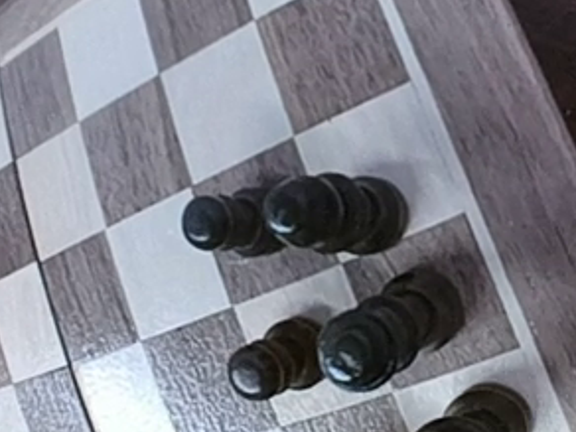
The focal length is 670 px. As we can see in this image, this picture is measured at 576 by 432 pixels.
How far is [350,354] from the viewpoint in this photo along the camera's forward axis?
9.6cm

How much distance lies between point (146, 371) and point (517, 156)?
0.11 m

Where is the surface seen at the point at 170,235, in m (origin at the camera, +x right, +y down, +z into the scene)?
(-0.029, 0.005, 0.167)

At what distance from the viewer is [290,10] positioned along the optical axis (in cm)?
15.2

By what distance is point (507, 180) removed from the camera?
13.1 cm

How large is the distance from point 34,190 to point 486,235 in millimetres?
127

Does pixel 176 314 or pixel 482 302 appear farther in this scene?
pixel 176 314

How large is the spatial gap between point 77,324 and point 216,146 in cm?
6.6

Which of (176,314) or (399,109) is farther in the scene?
(176,314)

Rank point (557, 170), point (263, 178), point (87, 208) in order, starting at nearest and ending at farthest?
point (557, 170) < point (263, 178) < point (87, 208)

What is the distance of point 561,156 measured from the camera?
12.6 cm

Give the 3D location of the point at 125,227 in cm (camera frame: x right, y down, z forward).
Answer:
(-4.3, 0.4, 17.3)

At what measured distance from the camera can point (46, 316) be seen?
18.7 centimetres

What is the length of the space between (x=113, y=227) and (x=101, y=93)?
1.42 inches

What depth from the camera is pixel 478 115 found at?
0.13m

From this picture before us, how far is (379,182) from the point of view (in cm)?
13.6

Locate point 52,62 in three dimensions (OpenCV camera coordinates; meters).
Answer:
(-0.070, -0.042, 0.185)

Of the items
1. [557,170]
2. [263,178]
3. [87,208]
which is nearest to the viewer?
[557,170]

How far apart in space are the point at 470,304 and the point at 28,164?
5.13 inches

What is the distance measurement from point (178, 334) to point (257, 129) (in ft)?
0.18

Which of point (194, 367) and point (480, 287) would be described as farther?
point (194, 367)

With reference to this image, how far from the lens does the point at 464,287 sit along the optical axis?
0.14m

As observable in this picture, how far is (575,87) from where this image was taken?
0.482 ft
